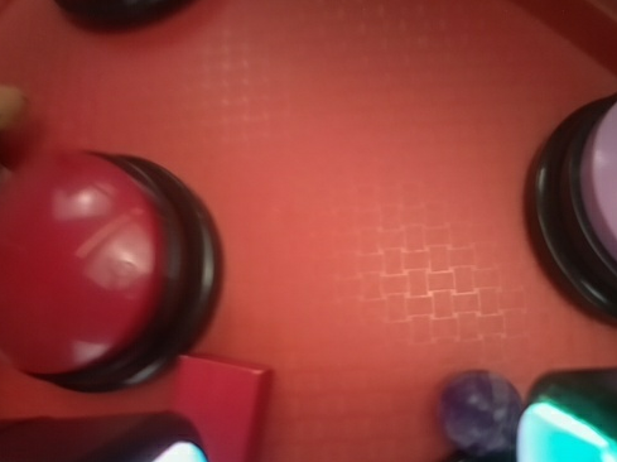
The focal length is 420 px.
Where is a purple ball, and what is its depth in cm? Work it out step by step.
Pixel: (481, 408)
Edges: (469, 454), (489, 373)
Size in the image = √((489 − 469)² + (454 − 373)²) = 83 px
Real size ≈ 2.5 cm
Depth = focal length × real size / size in the image = 420 × 2.5 / 83 = 12.7 cm
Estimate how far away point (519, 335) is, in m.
0.15
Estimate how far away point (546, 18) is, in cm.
15.9
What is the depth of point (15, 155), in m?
0.16
